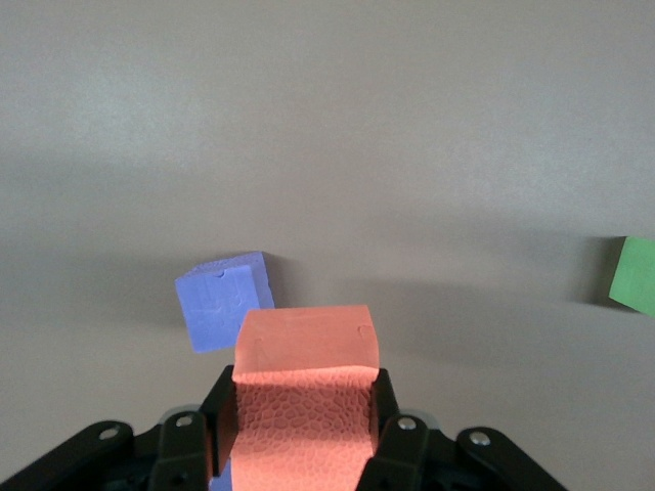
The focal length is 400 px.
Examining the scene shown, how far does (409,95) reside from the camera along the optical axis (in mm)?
326

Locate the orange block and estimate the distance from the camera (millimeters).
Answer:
(304, 410), 141 millimeters

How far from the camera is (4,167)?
0.332 m

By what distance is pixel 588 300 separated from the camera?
36.2 centimetres

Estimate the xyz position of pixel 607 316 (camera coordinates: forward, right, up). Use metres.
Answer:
(0.366, 0.257, -0.062)

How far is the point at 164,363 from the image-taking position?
369mm

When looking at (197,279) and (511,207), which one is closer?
(197,279)

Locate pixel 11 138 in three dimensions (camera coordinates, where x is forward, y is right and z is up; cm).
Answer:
(32.8, -26.6, 9.3)

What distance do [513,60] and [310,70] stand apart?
16.6cm

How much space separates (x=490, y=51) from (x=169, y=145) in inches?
10.85

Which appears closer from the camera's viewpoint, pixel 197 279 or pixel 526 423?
pixel 197 279

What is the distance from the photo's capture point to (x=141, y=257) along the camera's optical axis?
0.349 m

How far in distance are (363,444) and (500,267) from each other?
0.259 metres

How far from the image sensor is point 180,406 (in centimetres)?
37.8

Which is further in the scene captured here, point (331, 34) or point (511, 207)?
point (511, 207)

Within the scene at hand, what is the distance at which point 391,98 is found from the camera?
326 millimetres

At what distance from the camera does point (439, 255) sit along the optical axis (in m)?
0.353

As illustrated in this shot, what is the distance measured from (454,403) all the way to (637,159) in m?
0.271
